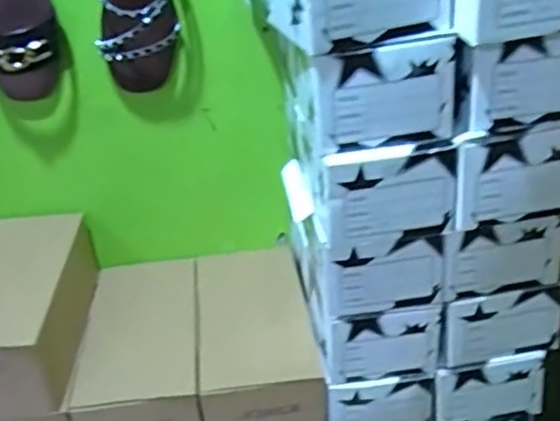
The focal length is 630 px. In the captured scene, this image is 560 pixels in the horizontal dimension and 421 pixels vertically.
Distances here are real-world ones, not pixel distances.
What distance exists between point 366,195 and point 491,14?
0.590ft

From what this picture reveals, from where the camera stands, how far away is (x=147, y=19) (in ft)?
2.30

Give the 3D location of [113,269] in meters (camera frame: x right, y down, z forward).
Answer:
(-0.241, 0.085, 0.892)

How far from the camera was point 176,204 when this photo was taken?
881mm

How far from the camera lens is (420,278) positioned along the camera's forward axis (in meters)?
0.65

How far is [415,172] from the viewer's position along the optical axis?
1.881 ft

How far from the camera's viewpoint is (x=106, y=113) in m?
0.79

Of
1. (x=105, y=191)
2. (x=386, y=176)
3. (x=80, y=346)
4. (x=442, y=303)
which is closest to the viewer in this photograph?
(x=386, y=176)

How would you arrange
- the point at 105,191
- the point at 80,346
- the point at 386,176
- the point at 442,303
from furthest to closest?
the point at 105,191
the point at 80,346
the point at 442,303
the point at 386,176

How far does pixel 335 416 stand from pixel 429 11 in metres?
0.45

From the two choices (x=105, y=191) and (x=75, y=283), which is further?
(x=105, y=191)

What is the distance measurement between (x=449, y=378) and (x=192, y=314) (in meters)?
0.32

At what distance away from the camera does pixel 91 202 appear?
0.85 m

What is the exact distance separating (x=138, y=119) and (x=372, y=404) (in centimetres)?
45.0

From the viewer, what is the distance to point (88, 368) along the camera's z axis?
71.7 cm

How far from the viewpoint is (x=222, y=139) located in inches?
33.30

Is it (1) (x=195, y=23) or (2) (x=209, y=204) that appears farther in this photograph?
(2) (x=209, y=204)

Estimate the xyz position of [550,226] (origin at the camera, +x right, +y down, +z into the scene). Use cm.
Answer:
(26.4, 1.6, 63.5)

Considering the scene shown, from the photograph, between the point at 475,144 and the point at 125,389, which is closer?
the point at 475,144

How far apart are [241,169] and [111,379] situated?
0.33 m

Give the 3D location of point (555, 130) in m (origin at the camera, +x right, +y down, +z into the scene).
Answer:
(0.242, -0.070, 0.574)

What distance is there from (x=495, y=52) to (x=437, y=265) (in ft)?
0.69

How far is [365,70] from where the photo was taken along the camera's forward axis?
53.4cm
